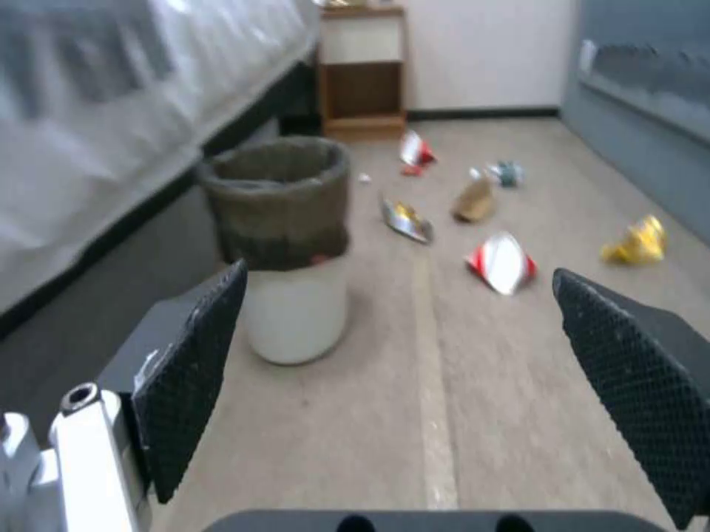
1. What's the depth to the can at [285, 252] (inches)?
I'd say 21.5 in.
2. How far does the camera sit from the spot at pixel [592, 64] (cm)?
It's about 141.6 cm away.
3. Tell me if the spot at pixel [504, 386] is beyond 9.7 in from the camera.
yes
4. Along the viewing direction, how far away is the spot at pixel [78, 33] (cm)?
Looks like 45.3 cm.
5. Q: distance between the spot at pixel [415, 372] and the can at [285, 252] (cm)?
Around 27.0 cm, point to point.
